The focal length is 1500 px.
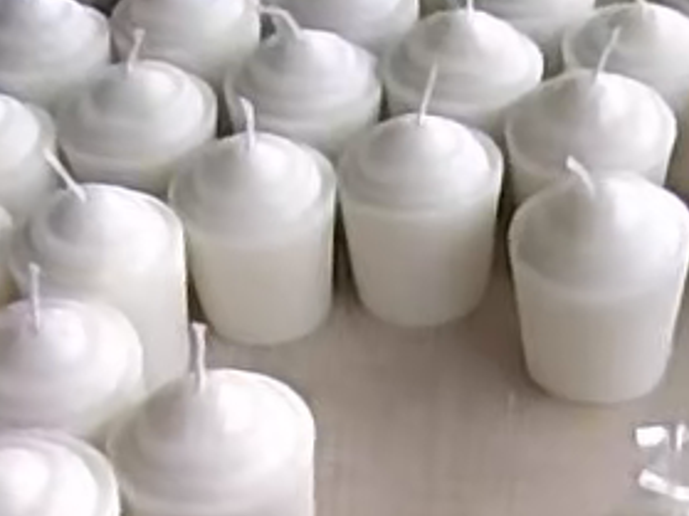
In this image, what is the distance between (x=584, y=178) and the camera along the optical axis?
1.539 ft

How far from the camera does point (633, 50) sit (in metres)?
0.552

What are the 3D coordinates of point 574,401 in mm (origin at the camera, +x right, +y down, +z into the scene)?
(77, 48, 503)

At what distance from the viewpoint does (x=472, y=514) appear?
471mm

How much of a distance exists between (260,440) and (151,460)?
0.101ft

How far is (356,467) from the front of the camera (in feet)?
1.611

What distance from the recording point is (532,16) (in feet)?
1.867

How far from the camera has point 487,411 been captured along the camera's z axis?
508mm

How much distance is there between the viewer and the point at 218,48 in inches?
22.74

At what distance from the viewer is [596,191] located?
0.469 meters

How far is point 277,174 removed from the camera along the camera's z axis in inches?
20.03

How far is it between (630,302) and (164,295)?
151 millimetres

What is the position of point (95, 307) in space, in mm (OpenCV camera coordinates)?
(-75, 15, 451)

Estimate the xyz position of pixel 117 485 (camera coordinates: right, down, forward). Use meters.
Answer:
(-0.062, 0.062, 0.407)
